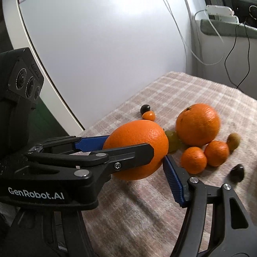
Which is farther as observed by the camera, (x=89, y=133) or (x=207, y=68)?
(x=207, y=68)

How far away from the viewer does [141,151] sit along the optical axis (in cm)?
9.6

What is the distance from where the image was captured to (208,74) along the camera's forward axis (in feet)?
1.550

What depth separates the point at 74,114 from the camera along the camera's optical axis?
0.287 m

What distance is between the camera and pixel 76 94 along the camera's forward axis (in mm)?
267

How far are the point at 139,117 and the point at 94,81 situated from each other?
14.3 centimetres

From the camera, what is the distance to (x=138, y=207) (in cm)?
13.8

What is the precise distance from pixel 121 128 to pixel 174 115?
15.4 centimetres

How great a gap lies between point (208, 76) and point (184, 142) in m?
0.532

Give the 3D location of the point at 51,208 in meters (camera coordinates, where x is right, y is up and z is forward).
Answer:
(-0.039, -0.040, 0.042)

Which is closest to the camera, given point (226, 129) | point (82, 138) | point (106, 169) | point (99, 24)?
point (106, 169)

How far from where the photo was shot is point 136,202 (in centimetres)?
14.4

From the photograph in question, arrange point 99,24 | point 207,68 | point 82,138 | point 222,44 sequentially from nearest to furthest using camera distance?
point 82,138
point 99,24
point 222,44
point 207,68

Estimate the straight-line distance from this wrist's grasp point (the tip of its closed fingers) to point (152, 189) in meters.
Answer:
0.062

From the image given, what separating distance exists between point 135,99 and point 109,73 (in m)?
0.099

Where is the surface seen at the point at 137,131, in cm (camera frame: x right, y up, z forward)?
(0.9, -0.3, 11.3)

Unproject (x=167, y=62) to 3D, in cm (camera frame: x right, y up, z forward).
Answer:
(14.2, 24.3, 38.8)

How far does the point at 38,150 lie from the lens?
8.9 centimetres

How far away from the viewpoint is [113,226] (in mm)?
126

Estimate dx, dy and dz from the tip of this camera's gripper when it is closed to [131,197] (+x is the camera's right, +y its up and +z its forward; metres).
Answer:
(-0.002, -0.064, 0.021)

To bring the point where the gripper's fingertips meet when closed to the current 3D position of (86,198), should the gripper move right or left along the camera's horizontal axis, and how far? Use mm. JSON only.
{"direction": "left", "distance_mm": 24}

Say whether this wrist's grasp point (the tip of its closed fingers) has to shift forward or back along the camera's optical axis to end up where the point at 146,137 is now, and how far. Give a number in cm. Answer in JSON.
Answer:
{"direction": "back", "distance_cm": 2.1}

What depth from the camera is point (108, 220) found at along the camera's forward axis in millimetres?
134

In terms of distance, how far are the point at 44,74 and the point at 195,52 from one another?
639mm

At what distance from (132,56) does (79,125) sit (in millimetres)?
241

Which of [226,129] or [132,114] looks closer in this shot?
[226,129]

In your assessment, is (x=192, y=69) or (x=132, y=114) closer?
(x=132, y=114)
